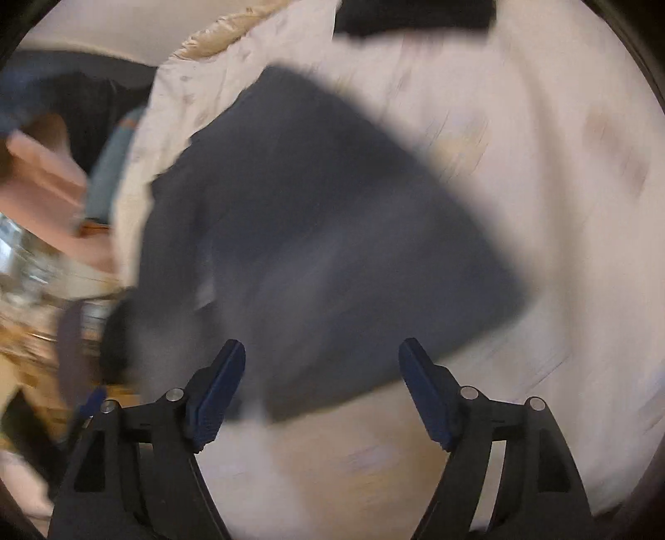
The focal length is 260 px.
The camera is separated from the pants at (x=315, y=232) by 0.213 metres.
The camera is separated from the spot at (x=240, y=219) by 0.277 metres.
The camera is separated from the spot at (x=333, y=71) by 0.265 metres.
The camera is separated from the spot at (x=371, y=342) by 0.170 metres.
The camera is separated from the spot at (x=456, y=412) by 0.064 metres.
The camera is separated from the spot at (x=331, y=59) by 0.272 metres.
